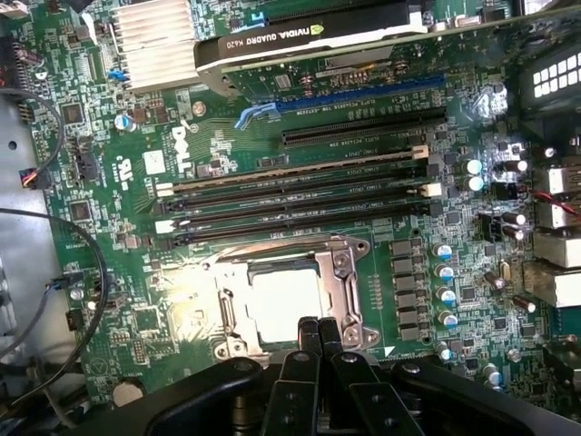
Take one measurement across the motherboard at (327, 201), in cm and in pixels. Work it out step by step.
True size ≈ 29.2 cm
Endpoints: (45, 198), (532, 204)
Apparent size = √((532 − 45)² + (204 − 198)²) = 487 px
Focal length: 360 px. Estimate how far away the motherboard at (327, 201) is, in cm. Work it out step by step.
Distance = focal length × true size / apparent size = 360 × 29.2 / 487 = 21.6 cm
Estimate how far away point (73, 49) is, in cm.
20.9
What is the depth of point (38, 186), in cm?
21.1
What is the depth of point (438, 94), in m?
0.197
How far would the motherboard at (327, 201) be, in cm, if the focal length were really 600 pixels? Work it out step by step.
Distance = focal length × true size / apparent size = 600 × 29.2 / 487 = 36.0 cm
